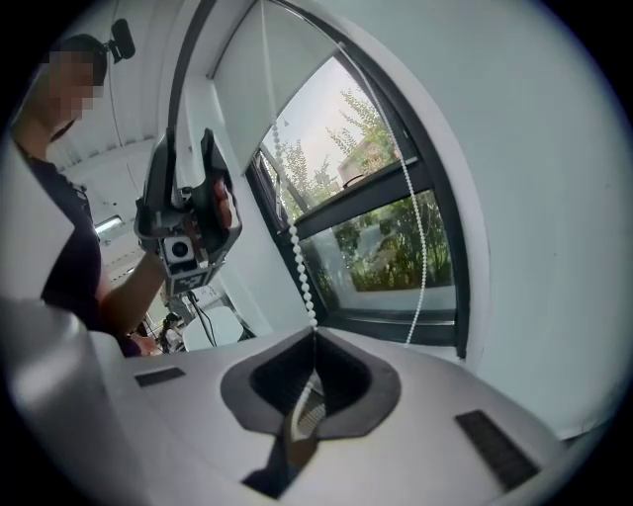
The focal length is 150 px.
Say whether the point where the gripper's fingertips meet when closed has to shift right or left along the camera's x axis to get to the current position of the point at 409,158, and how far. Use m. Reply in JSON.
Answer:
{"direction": "right", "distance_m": 0.244}

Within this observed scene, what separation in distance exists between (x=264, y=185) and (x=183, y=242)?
0.783 m

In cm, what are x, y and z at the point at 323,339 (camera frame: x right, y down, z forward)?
(0.3, 5.7, 9.2)

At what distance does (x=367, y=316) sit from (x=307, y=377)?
79.1 cm

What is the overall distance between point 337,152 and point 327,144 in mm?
65

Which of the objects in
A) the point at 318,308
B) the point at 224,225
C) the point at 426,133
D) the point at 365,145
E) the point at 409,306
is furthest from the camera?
the point at 318,308

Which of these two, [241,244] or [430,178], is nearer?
[430,178]

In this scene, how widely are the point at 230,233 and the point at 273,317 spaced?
70.2cm

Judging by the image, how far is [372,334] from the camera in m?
0.652

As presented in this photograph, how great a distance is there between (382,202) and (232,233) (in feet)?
1.388

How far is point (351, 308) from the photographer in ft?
2.991

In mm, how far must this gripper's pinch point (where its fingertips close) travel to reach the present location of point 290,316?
766

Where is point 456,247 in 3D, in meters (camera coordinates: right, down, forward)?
(0.359, -0.019, 0.307)

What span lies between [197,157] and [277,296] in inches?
34.21

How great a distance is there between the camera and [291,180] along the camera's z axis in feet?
2.819

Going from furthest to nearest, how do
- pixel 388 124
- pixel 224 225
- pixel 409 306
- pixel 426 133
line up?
pixel 409 306 → pixel 388 124 → pixel 426 133 → pixel 224 225

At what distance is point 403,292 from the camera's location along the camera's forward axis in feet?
2.279

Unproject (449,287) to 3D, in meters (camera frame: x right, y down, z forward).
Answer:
(0.579, 0.143, 0.527)

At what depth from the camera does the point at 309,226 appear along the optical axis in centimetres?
65.9

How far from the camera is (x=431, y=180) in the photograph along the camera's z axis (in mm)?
310

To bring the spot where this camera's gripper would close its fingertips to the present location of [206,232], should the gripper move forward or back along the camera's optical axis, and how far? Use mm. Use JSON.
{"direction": "forward", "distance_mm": 35}

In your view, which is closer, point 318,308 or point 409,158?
point 409,158

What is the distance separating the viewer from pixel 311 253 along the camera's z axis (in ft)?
3.103

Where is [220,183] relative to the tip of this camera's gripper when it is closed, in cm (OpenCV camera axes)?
(-9.4, -12.6, 2.1)

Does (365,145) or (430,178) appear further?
(365,145)

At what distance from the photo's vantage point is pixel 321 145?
63.3 centimetres

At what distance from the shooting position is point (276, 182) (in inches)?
33.78
